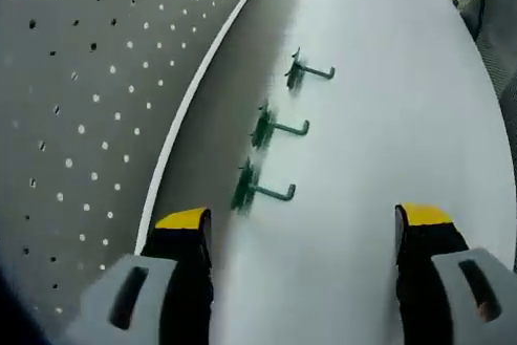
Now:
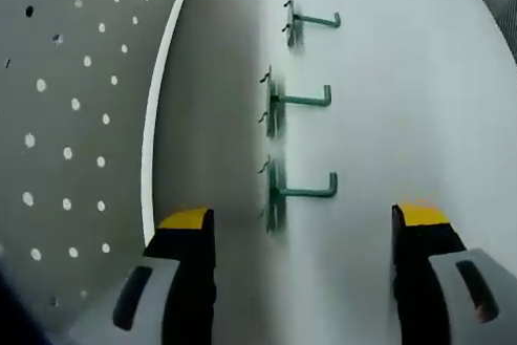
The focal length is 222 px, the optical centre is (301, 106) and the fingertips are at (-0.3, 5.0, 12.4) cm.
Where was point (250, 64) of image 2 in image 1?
[256, 94]
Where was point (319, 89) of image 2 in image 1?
[301, 122]
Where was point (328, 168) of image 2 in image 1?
[291, 180]
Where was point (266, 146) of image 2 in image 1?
[250, 152]
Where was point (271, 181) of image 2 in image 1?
[243, 176]
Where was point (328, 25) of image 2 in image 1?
[323, 76]
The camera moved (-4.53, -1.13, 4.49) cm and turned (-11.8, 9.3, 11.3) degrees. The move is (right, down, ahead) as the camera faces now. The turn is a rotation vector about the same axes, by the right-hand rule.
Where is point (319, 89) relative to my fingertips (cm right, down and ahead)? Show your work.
In image 1: (301, 122)
Lens distortion: small
Without the rotation = (301, 122) rotated by (11.8, -9.3, -11.3) degrees = (263, 79)
Disparity in x = 263 - 319 = -56 px
Pixels from centre = 263 - 301 = -38 px
Depth = (focal length * move right - pixels from centre * move ahead) / disparity = (222 * (-4.53) - (-38) * 4.49) / (-56) = (-1005.66 - (-170.62)) / (-56) = -835.04 / (-56) = 14.9 cm
Right of the camera = (x - centre x) * depth / focal length = (319 - 301) * 14.9 / 222 = 1.2 cm
Down from the camera = (y - centre y) * depth / focal length = (89 - 106) * 14.9 / 222 = -1.1 cm
Offset = (right, down, depth) - fingertips = (1.2, -1.1, 14.9) - (-0.3, 5.0, 12.4) = (1.5, -6.1, 2.5) cm
Would closing now pinch that exact spot? no
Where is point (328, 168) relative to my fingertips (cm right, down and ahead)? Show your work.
In image 1: (291, 180)
Lens distortion: small
Without the rotation = (291, 180) rotated by (11.8, -9.3, -11.3) degrees = (266, 137)
Disparity in x = 266 - 328 = -62 px
Pixels from centre = 266 - 301 = -35 px
Depth = (focal length * move right - pixels from centre * move ahead) / disparity = (222 * (-4.53) - (-35) * 4.49) / (-62) = (-1005.66 - (-157.15)) / (-62) = -848.51 / (-62) = 13.7 cm
Right of the camera = (x - centre x) * depth / focal length = (328 - 301) * 13.7 / 222 = 1.7 cm
Down from the camera = (y - centre y) * depth / focal length = (168 - 106) * 13.7 / 222 = 3.8 cm
Offset = (right, down, depth) - fingertips = (1.7, 3.8, 13.7) - (-0.3, 5.0, 12.4) = (2.0, -1.2, 1.3) cm
Would closing now pinch that exact spot? maybe
